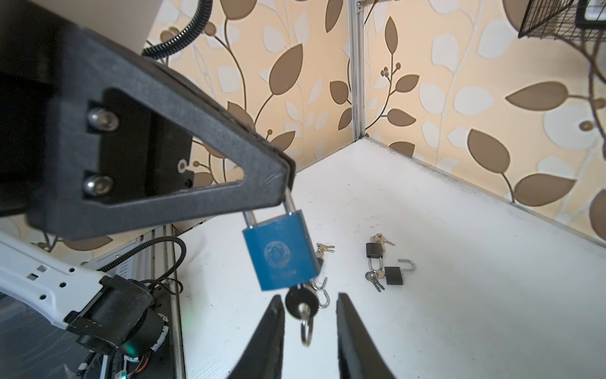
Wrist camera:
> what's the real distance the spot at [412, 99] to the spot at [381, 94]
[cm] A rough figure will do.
~12 centimetres
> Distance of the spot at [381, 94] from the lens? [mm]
~714 millimetres
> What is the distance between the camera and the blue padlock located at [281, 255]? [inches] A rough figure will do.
~3 inches
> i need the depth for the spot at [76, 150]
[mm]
~68 millimetres
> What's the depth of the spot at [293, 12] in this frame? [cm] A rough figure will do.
~57 centimetres
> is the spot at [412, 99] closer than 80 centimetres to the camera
yes
